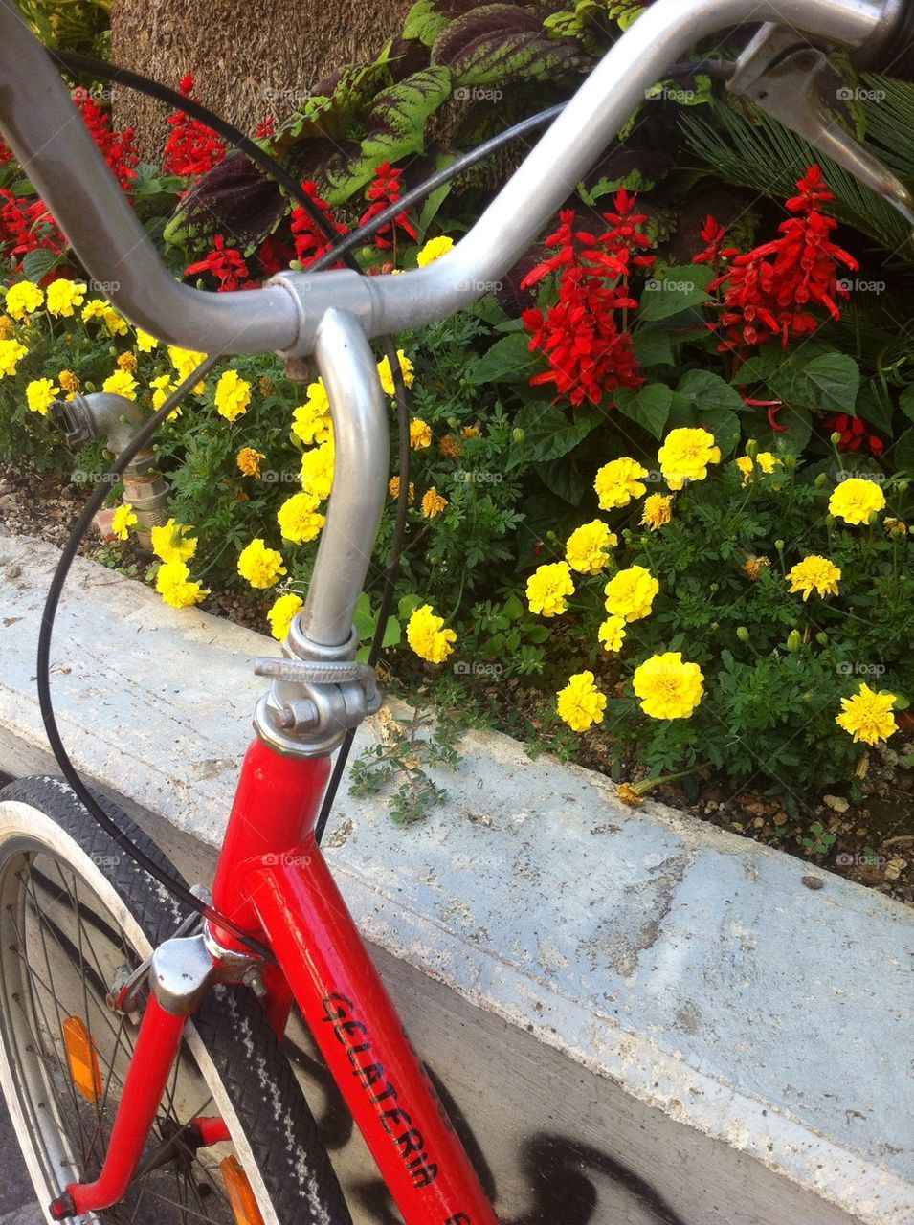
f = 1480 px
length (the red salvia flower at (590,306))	14.2 centimetres
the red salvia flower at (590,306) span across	7.6 centimetres
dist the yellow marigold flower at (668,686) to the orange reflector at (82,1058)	43.4 centimetres
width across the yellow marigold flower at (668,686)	4.1 centimetres
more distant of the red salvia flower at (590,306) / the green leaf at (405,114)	the green leaf
